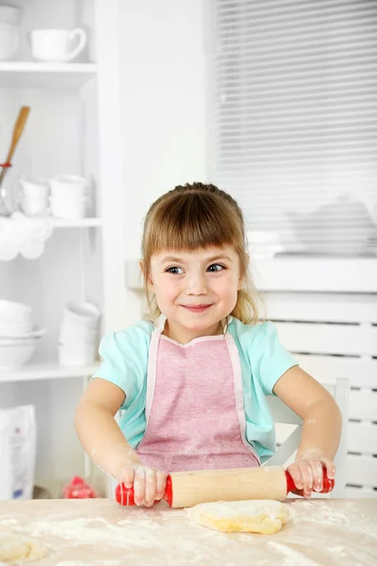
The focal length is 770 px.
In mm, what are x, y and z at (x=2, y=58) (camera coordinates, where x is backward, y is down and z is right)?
(-2334, -684, -566)

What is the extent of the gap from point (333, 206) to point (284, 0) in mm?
691

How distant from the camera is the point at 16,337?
7.64ft

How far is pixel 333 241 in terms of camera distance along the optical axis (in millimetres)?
2502

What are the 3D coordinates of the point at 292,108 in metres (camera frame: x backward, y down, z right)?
(-2.54, -0.58, 0.34)

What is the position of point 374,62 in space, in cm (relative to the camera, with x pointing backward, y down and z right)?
(-240, -69, 58)

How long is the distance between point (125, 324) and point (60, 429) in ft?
1.98

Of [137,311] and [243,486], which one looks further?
[137,311]

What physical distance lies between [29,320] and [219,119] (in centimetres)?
95

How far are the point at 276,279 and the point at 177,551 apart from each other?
1565 millimetres

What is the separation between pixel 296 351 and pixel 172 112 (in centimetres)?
90

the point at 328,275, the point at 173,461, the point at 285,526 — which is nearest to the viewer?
the point at 285,526

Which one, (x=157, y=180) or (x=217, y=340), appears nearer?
(x=217, y=340)

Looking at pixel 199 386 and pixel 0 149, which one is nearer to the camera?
pixel 199 386

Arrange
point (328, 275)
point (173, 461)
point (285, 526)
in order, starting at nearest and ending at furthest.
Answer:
point (285, 526)
point (173, 461)
point (328, 275)

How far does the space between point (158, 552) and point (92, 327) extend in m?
1.63

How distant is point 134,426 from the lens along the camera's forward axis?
1.38 m

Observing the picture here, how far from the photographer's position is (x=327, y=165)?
2490 millimetres

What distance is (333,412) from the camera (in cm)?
126

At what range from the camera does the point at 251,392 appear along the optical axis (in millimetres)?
1417

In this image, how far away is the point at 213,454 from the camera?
4.36 ft

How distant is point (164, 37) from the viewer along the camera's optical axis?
2586 millimetres

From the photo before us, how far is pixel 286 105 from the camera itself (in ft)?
8.36
